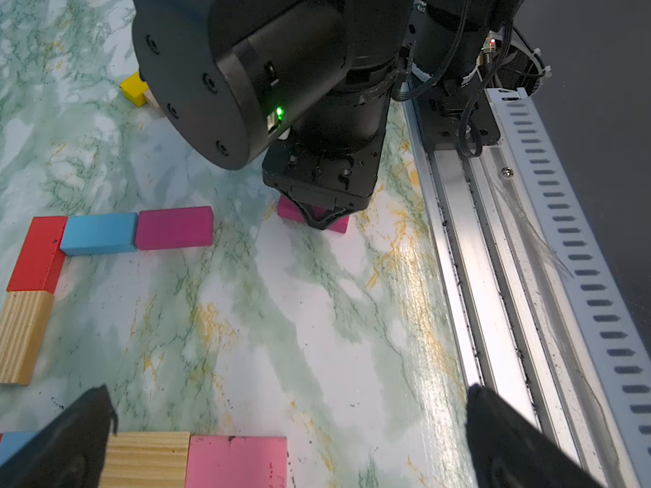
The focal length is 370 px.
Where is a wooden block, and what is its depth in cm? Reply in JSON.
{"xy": [11, 357], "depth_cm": 25.7}
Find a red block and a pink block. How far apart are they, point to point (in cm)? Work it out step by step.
Red block: at (37, 270), depth ≈ 28.8 cm
Pink block: at (238, 467), depth ≈ 22.1 cm
Gap across the image ≈ 19.2 cm
Depth gap = 28.8 - 22.1 = 6.7 cm
Distance = √(gap across the image² + depth gap²) = √(19.2² + 6.7²) = 20.3 cm
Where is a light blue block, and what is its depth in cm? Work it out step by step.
Pixel: (99, 233)
Edges: (63, 236), (134, 232)
Size in pixels = √((134 - 63)² + (236 - 232)²) = 71 px
Real size ≈ 5.9 cm
Depth = focal length · real size / size in pixels = 370 · 5.9 / 71 = 30.7 cm
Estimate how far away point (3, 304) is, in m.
0.291
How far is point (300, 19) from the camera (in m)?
0.115
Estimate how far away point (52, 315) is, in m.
0.285
